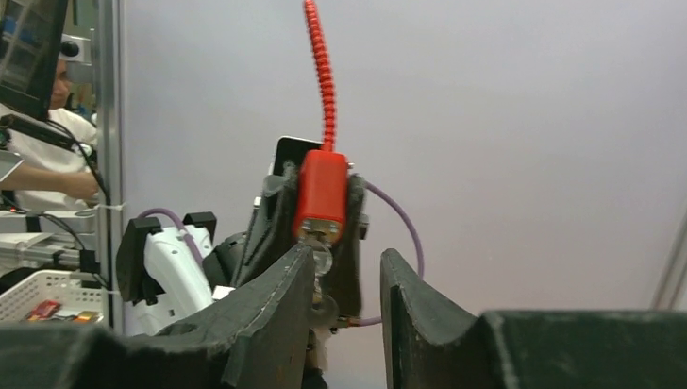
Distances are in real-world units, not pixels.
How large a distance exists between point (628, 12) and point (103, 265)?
965 millimetres

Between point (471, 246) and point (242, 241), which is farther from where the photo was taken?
point (471, 246)

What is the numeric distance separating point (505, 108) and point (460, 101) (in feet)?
0.254

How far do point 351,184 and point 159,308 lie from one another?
39.5cm

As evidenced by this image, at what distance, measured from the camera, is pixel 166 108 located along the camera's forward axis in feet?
2.195

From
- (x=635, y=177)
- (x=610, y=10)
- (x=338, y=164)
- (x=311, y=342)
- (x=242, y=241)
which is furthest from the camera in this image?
(x=635, y=177)

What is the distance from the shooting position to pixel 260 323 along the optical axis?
78mm

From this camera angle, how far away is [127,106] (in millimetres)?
668

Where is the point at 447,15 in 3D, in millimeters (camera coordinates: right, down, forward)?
(164, -279, 631)

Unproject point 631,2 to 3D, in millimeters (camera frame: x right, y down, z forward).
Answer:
(457, -304, 622)

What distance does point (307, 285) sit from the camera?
136 millimetres

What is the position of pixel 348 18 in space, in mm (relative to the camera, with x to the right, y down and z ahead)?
(9, -273, 634)

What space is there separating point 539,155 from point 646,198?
0.733 ft

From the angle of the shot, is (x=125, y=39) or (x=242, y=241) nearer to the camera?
(x=242, y=241)

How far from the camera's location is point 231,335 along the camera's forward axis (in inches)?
2.70

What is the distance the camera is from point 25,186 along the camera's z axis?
42.44 inches

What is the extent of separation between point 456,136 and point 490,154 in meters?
0.068

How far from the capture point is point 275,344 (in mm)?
89

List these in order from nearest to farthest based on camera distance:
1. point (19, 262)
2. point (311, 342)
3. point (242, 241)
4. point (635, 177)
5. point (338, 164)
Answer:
point (338, 164), point (311, 342), point (242, 241), point (635, 177), point (19, 262)

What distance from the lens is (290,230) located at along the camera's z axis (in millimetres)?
171

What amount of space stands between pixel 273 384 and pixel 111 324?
2.597 feet

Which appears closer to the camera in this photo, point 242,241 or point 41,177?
point 242,241

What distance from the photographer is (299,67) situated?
0.652 meters
